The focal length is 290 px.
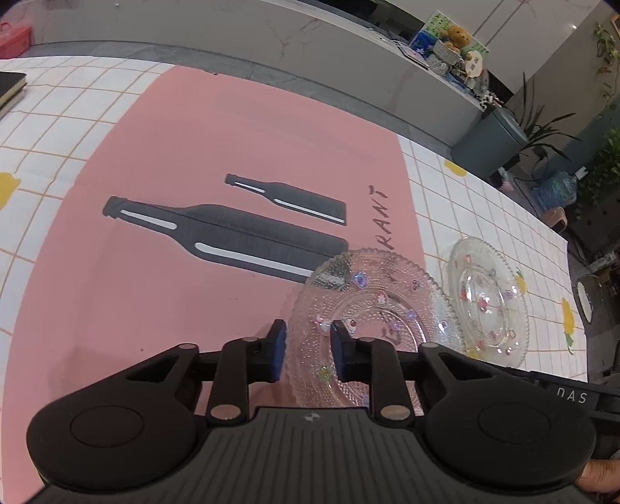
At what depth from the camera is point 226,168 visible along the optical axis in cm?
21.5

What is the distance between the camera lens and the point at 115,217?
161mm

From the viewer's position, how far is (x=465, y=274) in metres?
0.269

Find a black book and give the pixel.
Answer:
(9,89)

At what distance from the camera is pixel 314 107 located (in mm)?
306

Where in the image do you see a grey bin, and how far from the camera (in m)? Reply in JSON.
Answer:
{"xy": [492, 135], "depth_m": 1.123}

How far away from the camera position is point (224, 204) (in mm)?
199

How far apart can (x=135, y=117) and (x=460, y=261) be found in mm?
341

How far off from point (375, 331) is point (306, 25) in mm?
1242

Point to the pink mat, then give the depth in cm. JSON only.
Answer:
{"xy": [193, 147], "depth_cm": 21.2}

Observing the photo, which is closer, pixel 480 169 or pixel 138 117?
pixel 138 117

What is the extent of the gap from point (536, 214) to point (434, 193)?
2113 mm

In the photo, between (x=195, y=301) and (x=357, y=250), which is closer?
(x=195, y=301)

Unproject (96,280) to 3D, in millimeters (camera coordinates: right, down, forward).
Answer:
(-130, 13, 139)

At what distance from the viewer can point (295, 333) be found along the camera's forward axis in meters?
0.164

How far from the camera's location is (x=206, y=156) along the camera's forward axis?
21.3 centimetres

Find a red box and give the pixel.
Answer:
[14, 33]

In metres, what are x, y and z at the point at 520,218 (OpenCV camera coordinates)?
(0.375, -0.072, 0.424)

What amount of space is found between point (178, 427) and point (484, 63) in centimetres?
186.0

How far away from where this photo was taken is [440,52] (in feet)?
3.456

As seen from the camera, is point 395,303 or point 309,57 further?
point 309,57
